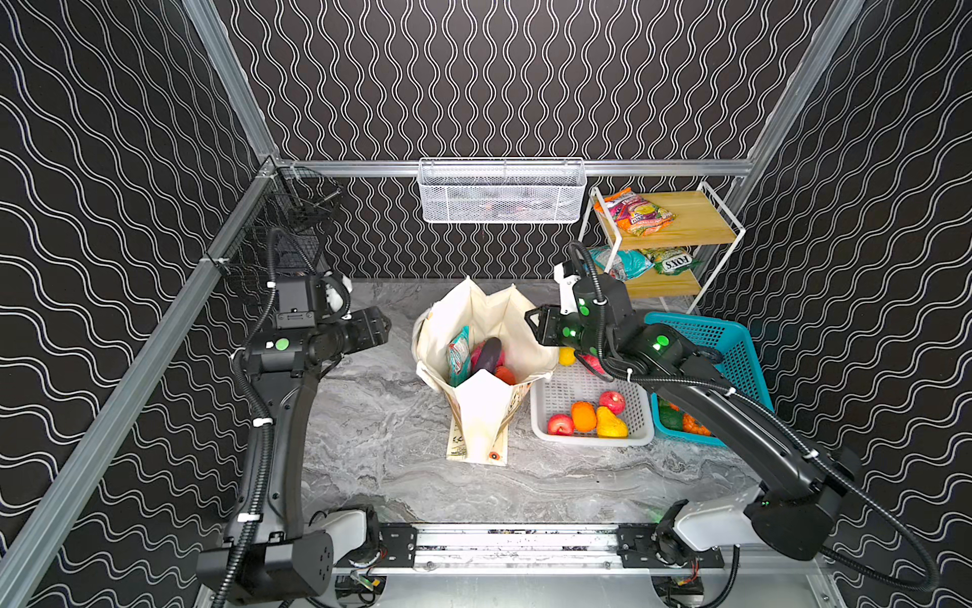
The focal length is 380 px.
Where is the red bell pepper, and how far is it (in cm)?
(500, 372), 89.3 cm
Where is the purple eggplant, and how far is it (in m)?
(492, 348), 0.932 m
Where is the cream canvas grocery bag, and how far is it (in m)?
(478, 410), 0.705 m
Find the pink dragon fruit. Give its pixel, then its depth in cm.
(476, 351), 96.6 cm
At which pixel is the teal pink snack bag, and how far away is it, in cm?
(459, 350), 87.6 cm
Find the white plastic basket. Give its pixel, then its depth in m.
(558, 394), 0.973 m
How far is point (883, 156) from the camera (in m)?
0.63
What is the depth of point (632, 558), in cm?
74.1
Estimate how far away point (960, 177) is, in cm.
52.1
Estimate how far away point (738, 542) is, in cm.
54.5
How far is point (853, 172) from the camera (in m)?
0.69
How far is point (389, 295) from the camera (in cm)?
119.6
